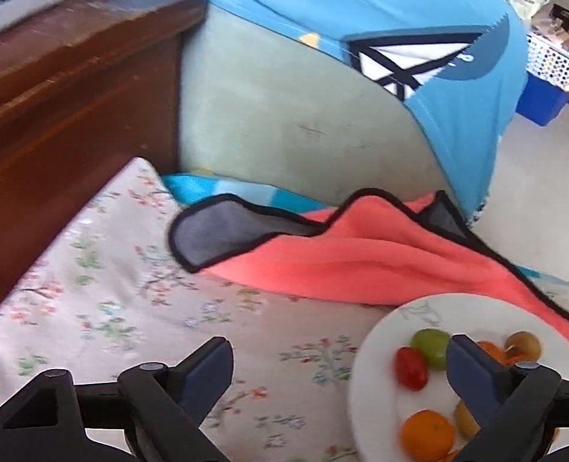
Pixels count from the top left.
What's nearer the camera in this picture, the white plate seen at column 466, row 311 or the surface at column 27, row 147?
surface at column 27, row 147

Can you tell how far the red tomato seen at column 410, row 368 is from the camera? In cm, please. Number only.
26.9

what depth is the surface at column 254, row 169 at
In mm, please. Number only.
455

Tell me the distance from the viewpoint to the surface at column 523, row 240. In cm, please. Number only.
96.6

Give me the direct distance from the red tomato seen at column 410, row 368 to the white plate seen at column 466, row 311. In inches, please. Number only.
3.4

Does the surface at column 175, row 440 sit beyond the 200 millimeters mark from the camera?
No.

